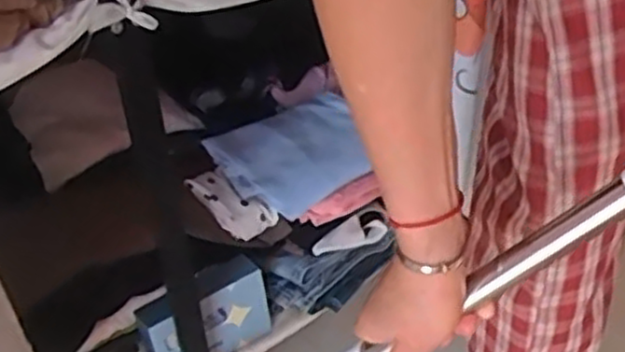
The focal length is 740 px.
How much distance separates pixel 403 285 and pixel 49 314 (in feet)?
1.484

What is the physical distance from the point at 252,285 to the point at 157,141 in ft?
0.869

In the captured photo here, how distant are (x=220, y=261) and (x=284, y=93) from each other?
310 mm

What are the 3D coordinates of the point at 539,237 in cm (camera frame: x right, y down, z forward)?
(13.7, 3.7, 44.5)

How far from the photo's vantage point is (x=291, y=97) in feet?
3.502

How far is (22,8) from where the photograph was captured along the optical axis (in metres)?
0.521

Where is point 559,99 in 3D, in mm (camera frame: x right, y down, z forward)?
(172, -53, 516)

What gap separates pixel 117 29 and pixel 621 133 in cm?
37.9

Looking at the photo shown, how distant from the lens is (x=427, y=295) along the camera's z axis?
45.4cm

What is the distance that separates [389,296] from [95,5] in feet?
0.983

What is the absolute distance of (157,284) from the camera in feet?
2.666

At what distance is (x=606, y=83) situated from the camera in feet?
1.669

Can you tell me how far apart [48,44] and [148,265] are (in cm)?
34.4

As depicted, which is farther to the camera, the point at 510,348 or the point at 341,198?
the point at 341,198

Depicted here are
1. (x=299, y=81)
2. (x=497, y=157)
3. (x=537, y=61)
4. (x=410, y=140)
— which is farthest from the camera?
(x=299, y=81)

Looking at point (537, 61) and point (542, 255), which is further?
point (537, 61)

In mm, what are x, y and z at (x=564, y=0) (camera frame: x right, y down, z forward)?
(167, -116, 490)

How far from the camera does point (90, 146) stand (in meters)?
0.925

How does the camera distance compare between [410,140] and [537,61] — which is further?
[537,61]

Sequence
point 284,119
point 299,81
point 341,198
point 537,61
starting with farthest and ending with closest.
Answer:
point 299,81 > point 284,119 > point 341,198 > point 537,61

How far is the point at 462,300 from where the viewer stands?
46.1 centimetres

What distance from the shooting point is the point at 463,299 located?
462 millimetres

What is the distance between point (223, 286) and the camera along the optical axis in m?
0.830
